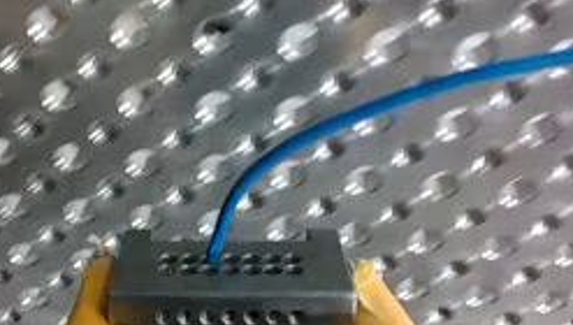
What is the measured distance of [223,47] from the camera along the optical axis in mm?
168

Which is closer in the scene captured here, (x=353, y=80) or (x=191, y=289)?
(x=191, y=289)

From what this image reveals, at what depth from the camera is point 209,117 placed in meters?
0.18

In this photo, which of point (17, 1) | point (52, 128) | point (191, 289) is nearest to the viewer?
point (191, 289)

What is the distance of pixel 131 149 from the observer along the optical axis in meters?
0.19

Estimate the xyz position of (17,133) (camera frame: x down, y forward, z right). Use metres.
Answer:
(-0.008, 0.184, -0.073)

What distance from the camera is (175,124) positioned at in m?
0.18

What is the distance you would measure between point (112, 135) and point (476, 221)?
0.10 meters

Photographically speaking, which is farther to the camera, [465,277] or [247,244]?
[465,277]

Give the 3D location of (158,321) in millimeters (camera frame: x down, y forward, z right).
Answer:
(27, 118, -22)

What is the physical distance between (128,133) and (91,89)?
0.02 metres

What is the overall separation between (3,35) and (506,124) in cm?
12.6

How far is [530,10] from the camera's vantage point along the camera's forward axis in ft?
0.53

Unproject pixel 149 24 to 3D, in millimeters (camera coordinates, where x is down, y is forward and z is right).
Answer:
(-33, 165, -32)

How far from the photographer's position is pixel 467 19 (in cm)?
16.3

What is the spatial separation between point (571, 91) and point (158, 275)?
4.33 inches

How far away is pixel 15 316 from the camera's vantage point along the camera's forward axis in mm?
231

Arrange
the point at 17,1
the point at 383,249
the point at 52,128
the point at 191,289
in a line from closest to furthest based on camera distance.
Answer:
1. the point at 191,289
2. the point at 17,1
3. the point at 52,128
4. the point at 383,249

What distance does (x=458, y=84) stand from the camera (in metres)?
0.17

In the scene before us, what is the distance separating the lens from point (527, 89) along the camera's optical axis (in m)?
0.17

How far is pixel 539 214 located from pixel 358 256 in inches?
1.97

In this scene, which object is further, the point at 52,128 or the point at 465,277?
the point at 465,277
